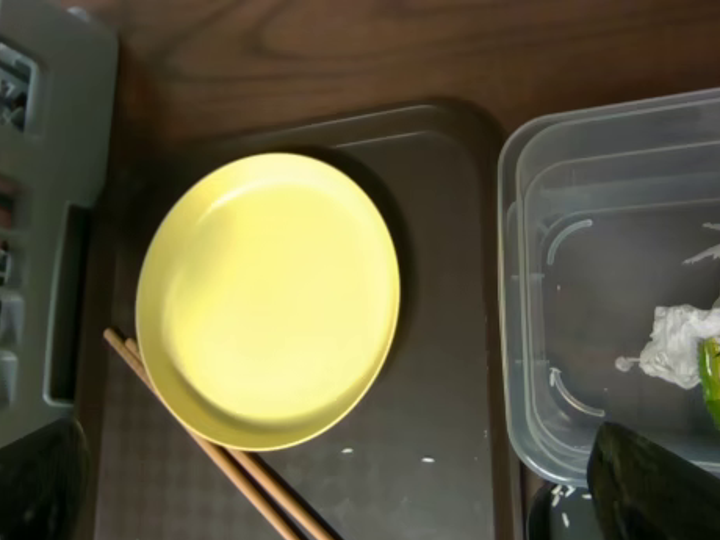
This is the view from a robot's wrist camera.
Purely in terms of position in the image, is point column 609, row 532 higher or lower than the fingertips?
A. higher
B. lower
B.
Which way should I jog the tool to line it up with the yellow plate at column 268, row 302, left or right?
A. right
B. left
B.
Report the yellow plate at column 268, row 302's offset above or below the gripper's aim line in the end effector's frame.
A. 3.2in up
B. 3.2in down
B.
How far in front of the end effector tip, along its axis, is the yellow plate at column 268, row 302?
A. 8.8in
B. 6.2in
A.
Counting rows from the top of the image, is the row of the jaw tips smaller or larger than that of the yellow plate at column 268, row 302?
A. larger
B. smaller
A.
